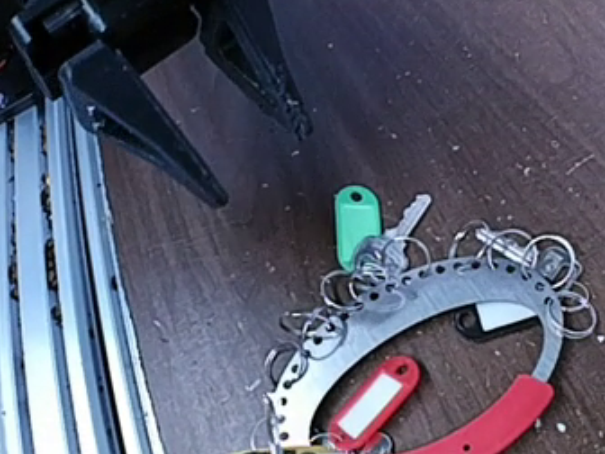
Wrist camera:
In the real scene, point (288,290) and point (555,256) are separated by 127 millimeters, point to point.
The estimated depth of point (6,170) from the camera is 405 millimeters.
The camera is separated from point (555,256) by 262 millimeters.
The depth of point (13,112) minus the depth of point (260,213) comes out to 108 millimeters.
From where the picture was taken, point (544,231) is about 272 millimeters away.
Judging by eye, point (288,290) is 297 millimeters from the camera.
Seen from the camera, point (195,206) lies at a depth of 339 millimeters.
